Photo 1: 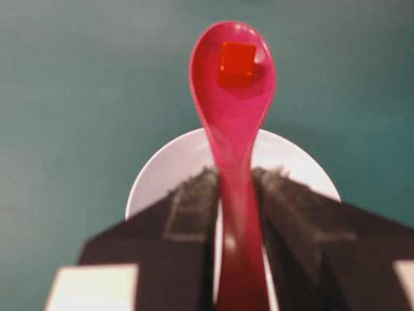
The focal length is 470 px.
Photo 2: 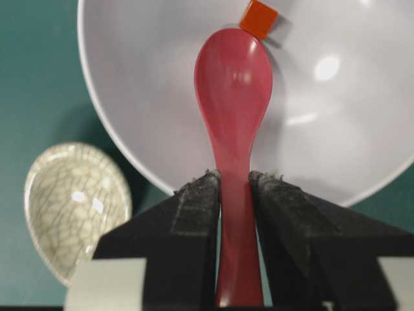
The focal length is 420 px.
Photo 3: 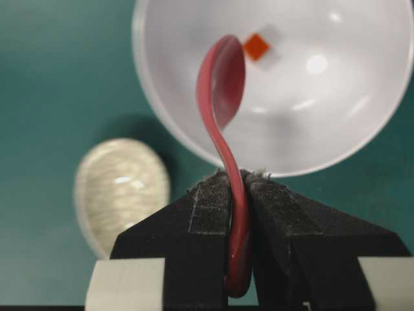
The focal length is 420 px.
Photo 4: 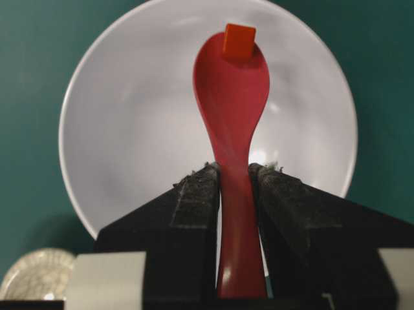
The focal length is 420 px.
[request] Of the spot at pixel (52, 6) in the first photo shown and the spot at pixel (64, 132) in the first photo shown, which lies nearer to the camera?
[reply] The spot at pixel (64, 132) in the first photo shown
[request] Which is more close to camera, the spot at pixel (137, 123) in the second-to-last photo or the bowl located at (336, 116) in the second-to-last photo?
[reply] The bowl located at (336, 116) in the second-to-last photo
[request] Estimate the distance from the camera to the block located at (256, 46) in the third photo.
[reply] About 27.6 centimetres
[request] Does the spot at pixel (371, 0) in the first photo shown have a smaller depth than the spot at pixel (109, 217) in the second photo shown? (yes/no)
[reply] No
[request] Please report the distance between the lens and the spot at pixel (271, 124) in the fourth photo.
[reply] About 26.1 centimetres
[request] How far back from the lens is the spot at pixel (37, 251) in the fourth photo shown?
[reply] About 25.4 centimetres
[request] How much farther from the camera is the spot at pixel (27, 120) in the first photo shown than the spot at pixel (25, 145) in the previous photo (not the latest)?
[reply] 9.4 centimetres
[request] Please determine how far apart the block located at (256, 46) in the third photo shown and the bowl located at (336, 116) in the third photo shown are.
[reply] About 6.9 centimetres
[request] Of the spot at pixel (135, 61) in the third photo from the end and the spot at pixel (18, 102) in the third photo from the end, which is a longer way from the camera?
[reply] The spot at pixel (18, 102) in the third photo from the end
